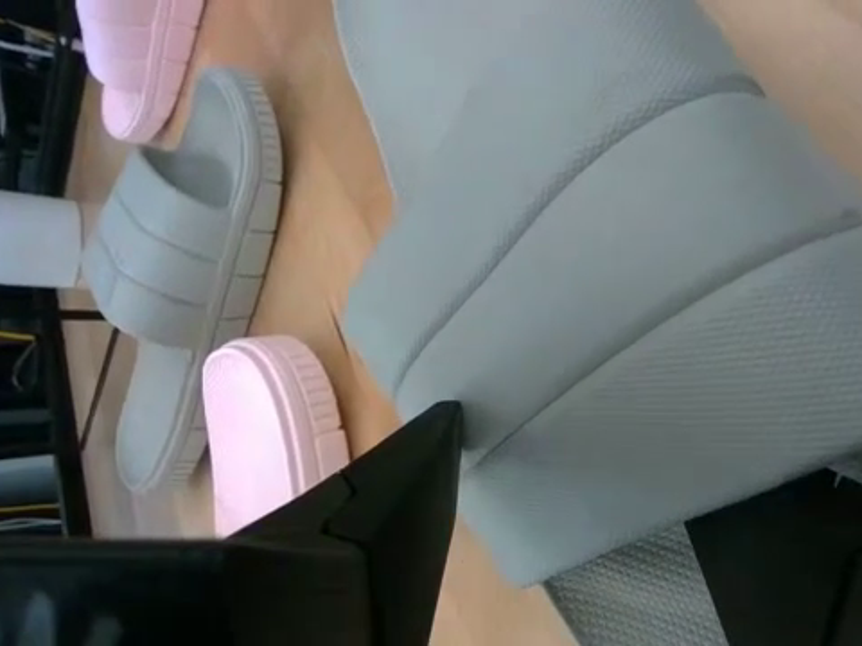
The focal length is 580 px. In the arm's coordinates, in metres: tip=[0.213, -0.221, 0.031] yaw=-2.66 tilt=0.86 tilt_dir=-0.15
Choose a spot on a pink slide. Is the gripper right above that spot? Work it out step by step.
Pink slide: pixel (279, 447)
Spot straight below the gripper: (550, 431)
Offset right in the image ≈ -0.144 m
Offset up in the image ≈ -0.013 m
Image right, in the arm's axes = (cos(yaw), sin(yaw)) = (cos(-2.66), sin(-2.66)) = (-0.886, -0.463)
Image up, in the arm's axes = (-sin(yaw), cos(yaw)) = (0.463, -0.886)
Move = offset right · image right + offset up · image up = -0.144 · (-0.886, -0.463) + (-0.013) · (0.463, -0.886) = (0.122, 0.078) m
New position = tip + move = (0.213, -0.221) + (0.122, 0.078) = (0.335, -0.143) m
Length of the move = √(0.122² + 0.078²) = 0.145 m
Lined up (within 0.02 m)? 0.145 ≥ 0.02, so no
